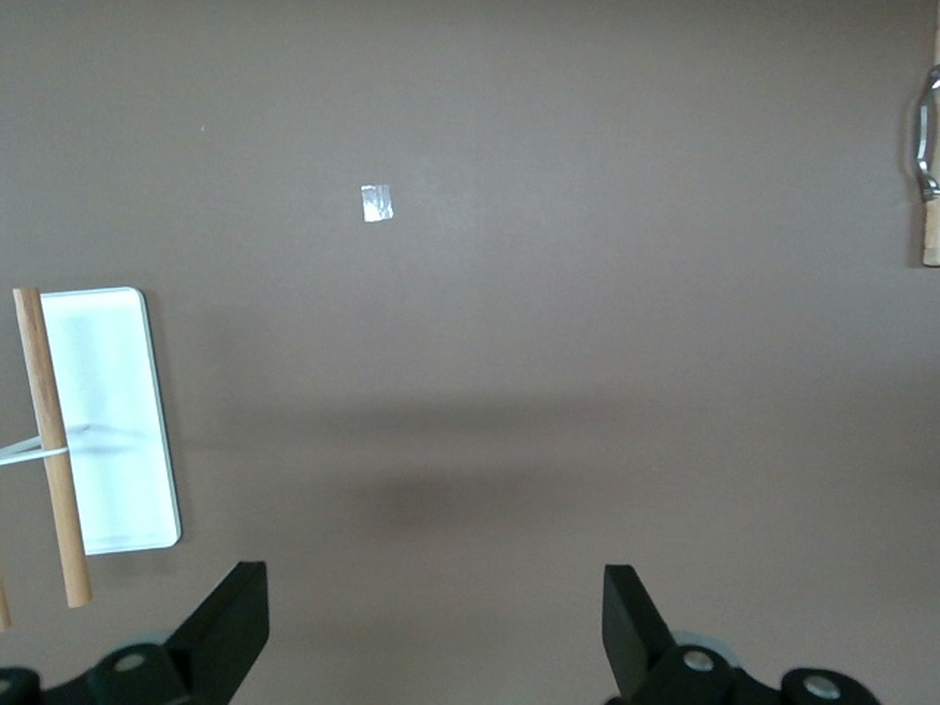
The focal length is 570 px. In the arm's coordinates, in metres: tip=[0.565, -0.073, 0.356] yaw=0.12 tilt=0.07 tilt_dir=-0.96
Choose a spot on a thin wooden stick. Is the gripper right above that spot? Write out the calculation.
Thin wooden stick: at (31, 319)
Going straight down, the gripper lands at: (450, 367)
Gap right in the image ≈ -0.295 m
Gap up in the image ≈ 0.061 m
Image right, in the arm's axes = (cos(yaw), sin(yaw)) = (cos(0.12), sin(0.12)) = (0.993, 0.120)
Image up, in the arm's axes = (-sin(yaw), cos(yaw)) = (-0.120, 0.993)
Move = gap right × image right + gap up × image up = -0.295 × (0.993, 0.120) + 0.061 × (-0.120, 0.993) = (-0.300, 0.025) m
Goal = tip + move = (0.565, -0.073) + (-0.300, 0.025) = (0.265, -0.048) m
Distance to move = √((-0.300)² + 0.025²) = 0.301 m
Lined up (within 0.02 m)? 0.301 ≥ 0.02, so no
